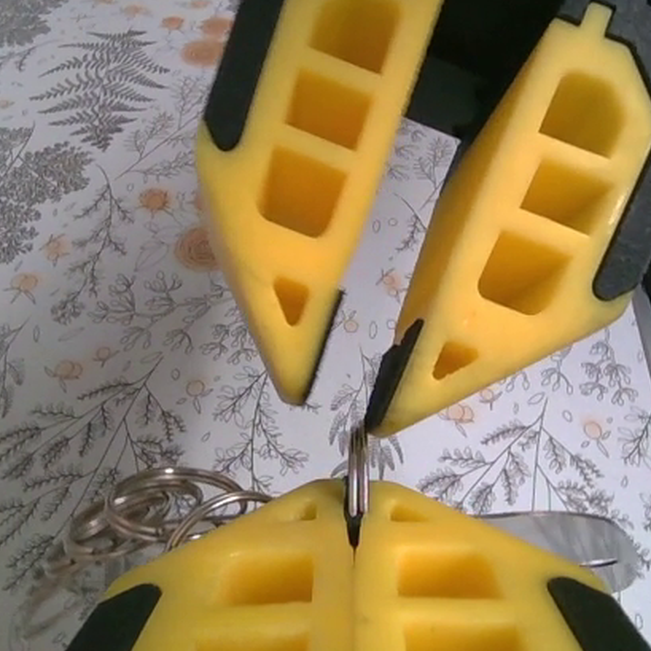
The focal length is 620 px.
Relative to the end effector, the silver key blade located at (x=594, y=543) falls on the right.
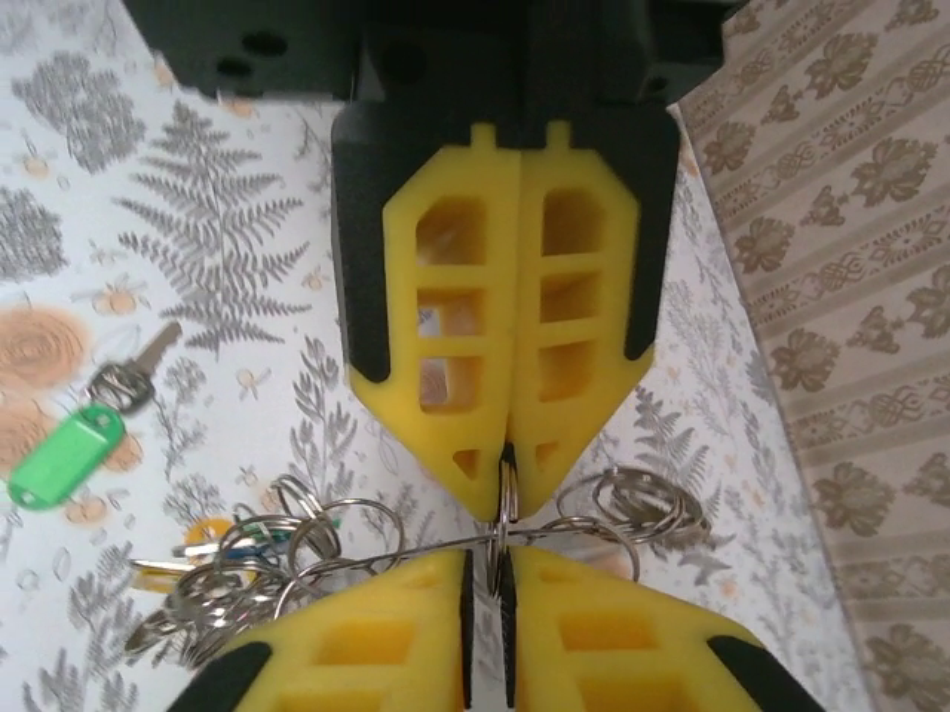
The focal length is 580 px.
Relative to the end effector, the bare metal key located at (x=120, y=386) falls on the left.
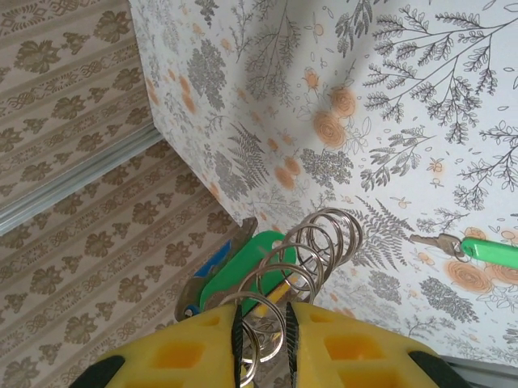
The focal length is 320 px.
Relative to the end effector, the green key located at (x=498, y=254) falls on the right.
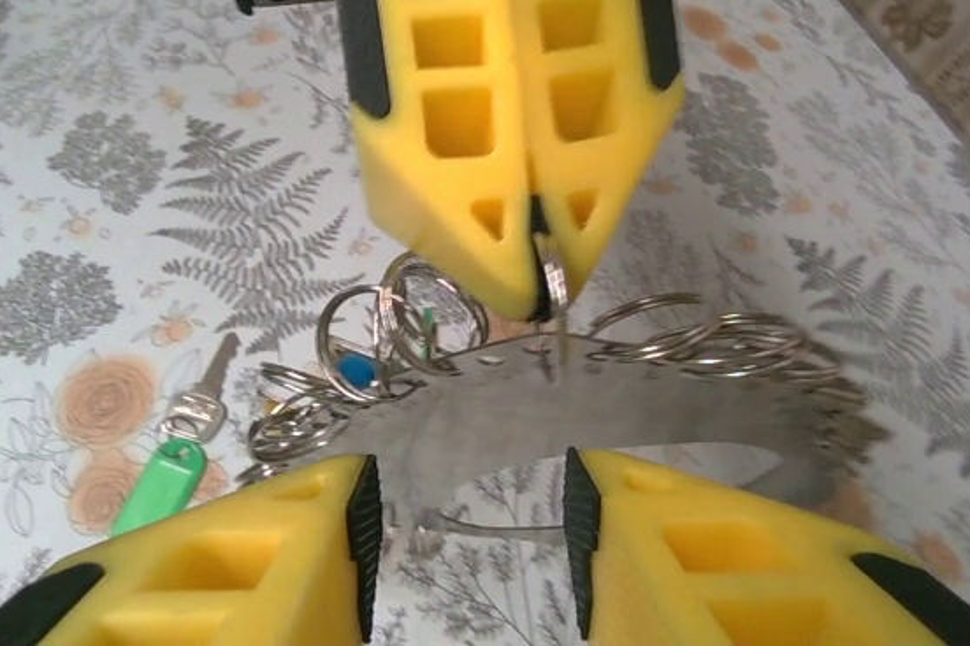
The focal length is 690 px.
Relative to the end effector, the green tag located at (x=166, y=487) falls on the left.
